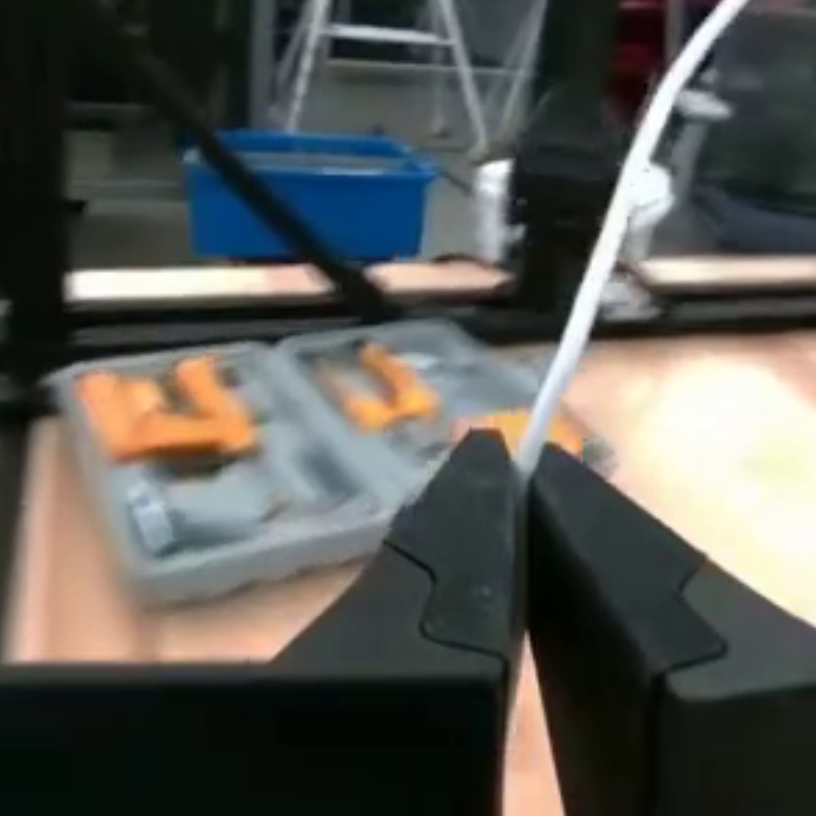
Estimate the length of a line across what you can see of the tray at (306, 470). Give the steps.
Actual size ≈ 12.9 cm
Edge pixels: (94, 493), (346, 427)
Size in pixels = √((346 - 94)² + (493 - 427)²) = 260 px
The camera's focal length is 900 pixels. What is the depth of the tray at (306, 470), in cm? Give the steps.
Distance from the camera = focal length · actual size / size in pixels = 900 · 12.9 / 260 = 44.7 cm
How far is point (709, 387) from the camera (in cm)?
61.9
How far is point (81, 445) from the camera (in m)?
0.440
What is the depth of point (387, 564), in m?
0.071
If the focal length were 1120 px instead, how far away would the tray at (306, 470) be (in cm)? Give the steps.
Distance from the camera = focal length · actual size / size in pixels = 1120 · 12.9 / 260 = 55.6 cm
